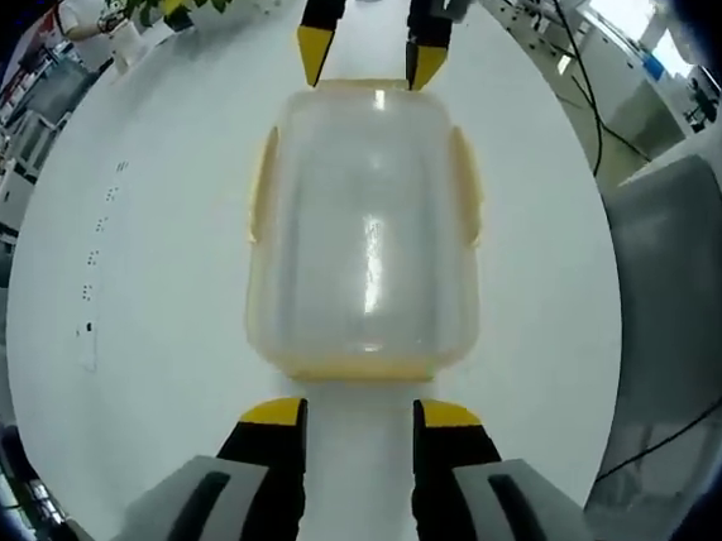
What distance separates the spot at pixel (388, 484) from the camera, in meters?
The depth is 0.155 m.

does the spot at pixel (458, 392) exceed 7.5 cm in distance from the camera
Yes

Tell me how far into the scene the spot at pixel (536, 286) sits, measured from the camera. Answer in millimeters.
Its depth is about 191 mm.

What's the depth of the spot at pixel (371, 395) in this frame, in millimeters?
It's 174 mm away.

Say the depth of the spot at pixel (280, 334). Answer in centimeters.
It's about 17.1 cm away.

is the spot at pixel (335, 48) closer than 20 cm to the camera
No

